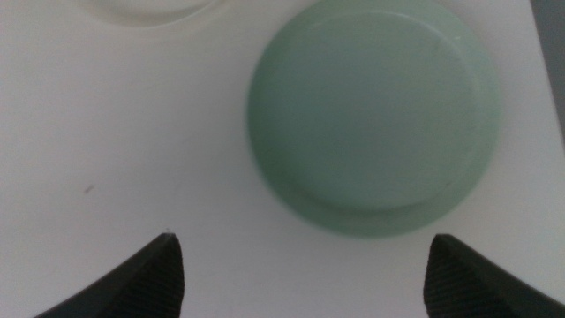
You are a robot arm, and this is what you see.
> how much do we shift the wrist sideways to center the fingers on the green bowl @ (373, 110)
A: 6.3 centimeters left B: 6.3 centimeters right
B
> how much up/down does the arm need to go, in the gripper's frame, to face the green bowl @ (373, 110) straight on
0.3 centimeters up
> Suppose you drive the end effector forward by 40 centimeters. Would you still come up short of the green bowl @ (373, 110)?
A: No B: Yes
A
